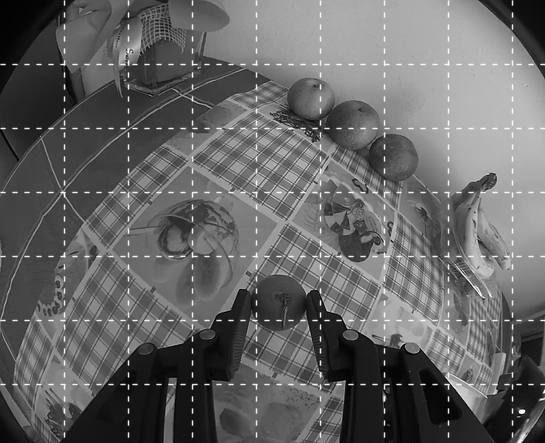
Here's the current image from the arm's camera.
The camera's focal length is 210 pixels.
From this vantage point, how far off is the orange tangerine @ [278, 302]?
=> 4.7 in
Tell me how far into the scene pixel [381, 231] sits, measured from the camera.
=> 9.1 in
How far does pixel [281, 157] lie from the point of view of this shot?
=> 9.0 in
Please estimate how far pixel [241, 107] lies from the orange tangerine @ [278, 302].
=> 10.3 in
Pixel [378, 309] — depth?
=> 7.6 in
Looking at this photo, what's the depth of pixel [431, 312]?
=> 8.2 in
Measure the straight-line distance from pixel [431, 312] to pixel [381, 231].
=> 5.3 in
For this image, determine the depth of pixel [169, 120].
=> 8.5 in
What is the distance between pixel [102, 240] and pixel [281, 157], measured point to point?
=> 8.3 in
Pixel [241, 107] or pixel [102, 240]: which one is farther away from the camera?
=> pixel [241, 107]
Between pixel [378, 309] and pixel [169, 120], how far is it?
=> 13.4 in
